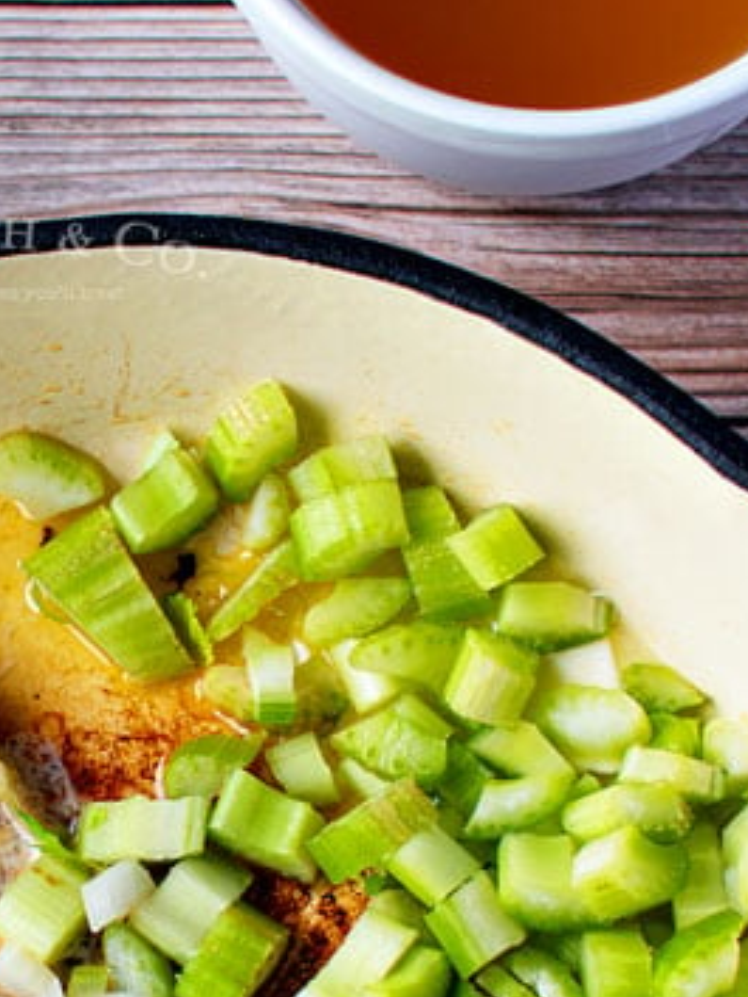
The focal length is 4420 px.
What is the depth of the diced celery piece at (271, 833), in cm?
81.4
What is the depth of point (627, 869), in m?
0.803
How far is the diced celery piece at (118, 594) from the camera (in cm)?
82.9
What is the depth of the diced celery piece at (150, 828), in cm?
81.5
